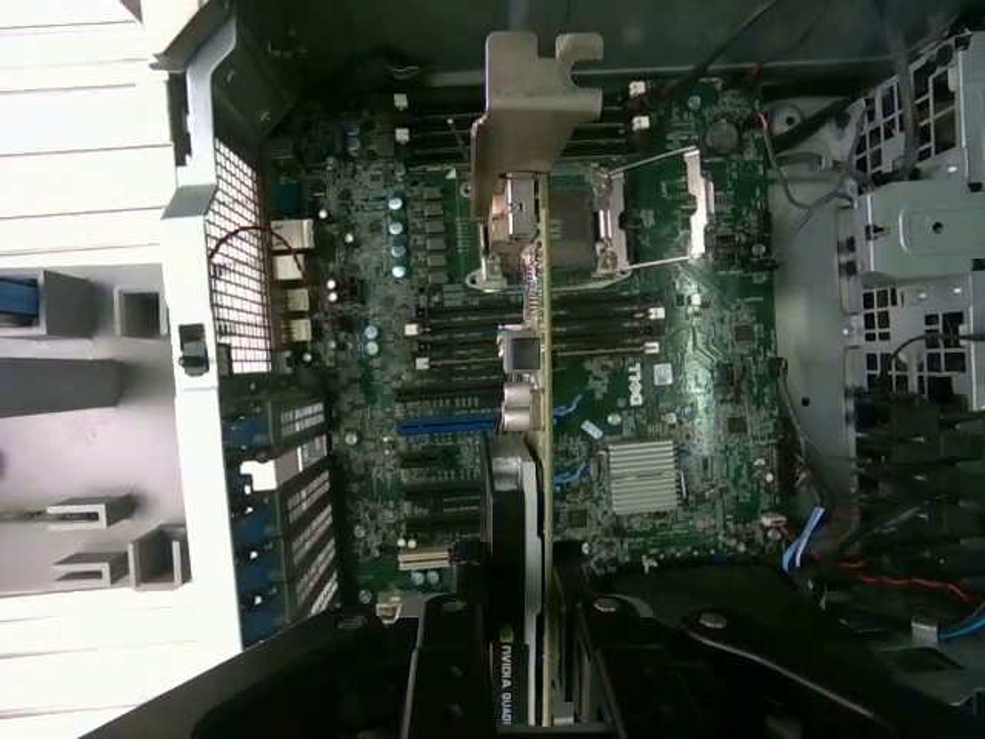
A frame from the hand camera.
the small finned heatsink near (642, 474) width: 42 millimetres
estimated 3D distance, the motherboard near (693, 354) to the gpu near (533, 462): 268 millimetres
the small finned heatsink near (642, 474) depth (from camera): 380 millimetres
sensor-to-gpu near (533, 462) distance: 145 millimetres
